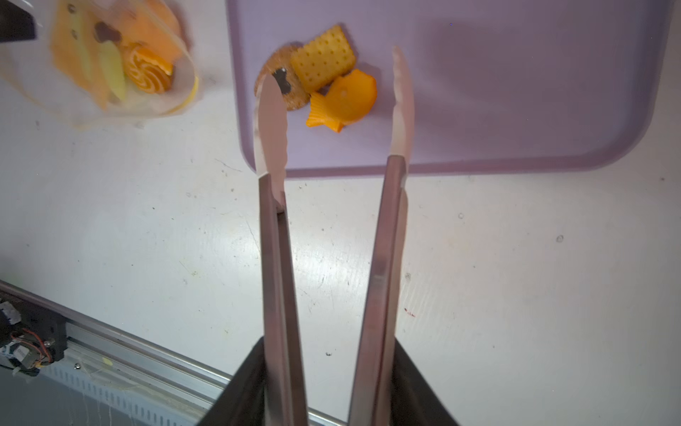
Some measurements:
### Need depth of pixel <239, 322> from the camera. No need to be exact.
11 inches

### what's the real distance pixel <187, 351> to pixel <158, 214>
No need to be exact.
7 inches

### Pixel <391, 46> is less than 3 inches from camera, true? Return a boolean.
false

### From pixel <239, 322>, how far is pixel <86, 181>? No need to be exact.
10 inches

